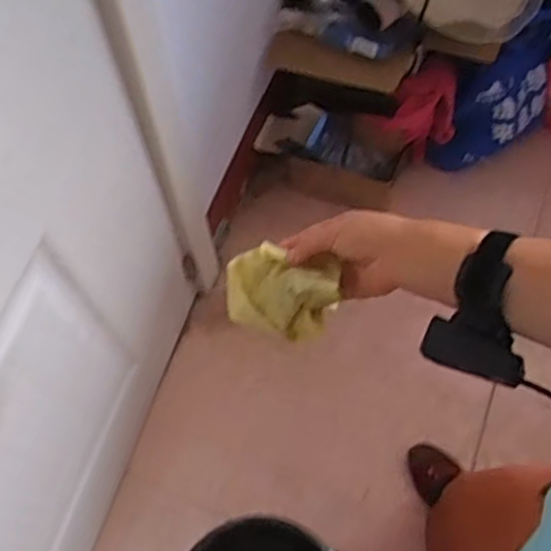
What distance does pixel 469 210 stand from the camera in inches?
65.87

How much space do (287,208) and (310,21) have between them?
42.7 centimetres

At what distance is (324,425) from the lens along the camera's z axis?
1.430 m

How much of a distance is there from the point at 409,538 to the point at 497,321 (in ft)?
3.013

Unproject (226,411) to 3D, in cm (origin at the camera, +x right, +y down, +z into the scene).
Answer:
(-10.0, 26.7, 144.1)

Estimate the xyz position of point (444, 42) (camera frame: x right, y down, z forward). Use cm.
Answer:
(30.1, -41.9, 125.3)

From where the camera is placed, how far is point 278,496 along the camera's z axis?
139.6 cm

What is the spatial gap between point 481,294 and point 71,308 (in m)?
0.522

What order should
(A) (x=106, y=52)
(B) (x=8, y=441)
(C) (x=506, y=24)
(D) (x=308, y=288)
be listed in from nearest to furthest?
(D) (x=308, y=288)
(A) (x=106, y=52)
(B) (x=8, y=441)
(C) (x=506, y=24)

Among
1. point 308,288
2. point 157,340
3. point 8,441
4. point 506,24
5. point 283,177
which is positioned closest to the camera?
point 308,288

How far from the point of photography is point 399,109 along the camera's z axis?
1411mm

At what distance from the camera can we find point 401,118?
1421 mm

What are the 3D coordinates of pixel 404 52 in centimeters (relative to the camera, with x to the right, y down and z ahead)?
(23.2, -40.5, 126.8)

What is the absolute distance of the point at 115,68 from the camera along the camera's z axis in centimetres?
75.6

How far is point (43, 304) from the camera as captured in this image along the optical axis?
792 mm

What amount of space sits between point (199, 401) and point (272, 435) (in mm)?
158

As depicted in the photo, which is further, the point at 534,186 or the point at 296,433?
the point at 534,186

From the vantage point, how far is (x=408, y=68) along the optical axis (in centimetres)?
127.4

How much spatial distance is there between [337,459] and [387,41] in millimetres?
790

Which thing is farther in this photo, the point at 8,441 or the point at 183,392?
the point at 183,392

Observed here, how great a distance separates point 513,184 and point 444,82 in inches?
15.80

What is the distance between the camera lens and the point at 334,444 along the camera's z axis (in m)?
1.416

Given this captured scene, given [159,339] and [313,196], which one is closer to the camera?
[159,339]
